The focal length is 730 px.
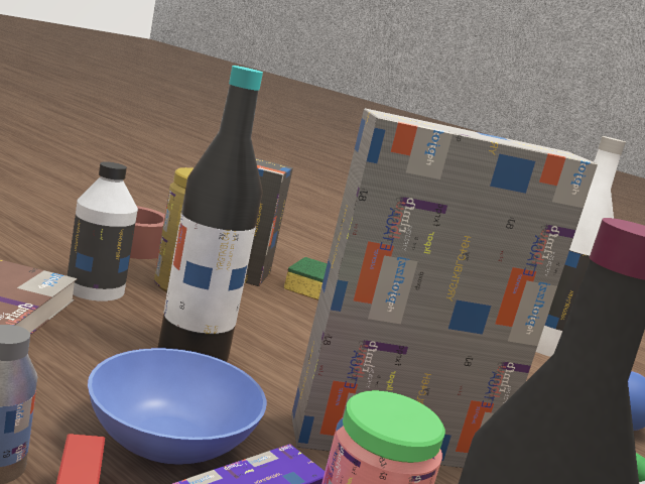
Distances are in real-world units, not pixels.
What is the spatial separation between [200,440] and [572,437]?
1.027 feet

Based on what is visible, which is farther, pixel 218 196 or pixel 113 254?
pixel 113 254

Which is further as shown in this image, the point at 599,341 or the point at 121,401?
the point at 121,401

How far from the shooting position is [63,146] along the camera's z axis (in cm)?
156.7

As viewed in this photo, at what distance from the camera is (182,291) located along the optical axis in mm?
727

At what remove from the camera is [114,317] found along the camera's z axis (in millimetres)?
818

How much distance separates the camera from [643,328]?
30.5cm

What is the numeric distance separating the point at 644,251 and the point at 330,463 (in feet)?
0.905

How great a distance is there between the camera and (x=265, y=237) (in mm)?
995

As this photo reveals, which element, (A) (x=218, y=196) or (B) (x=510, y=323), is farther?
(A) (x=218, y=196)

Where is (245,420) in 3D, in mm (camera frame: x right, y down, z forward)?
(-66, 152, 623)

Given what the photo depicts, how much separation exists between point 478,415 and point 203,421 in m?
0.246

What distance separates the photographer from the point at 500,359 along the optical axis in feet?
2.124

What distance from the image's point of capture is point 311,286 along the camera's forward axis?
1.013 m

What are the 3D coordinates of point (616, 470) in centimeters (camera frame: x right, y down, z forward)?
(12.1, 9.4, 30.4)

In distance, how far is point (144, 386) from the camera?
65.0 cm

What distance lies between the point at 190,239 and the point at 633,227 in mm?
483
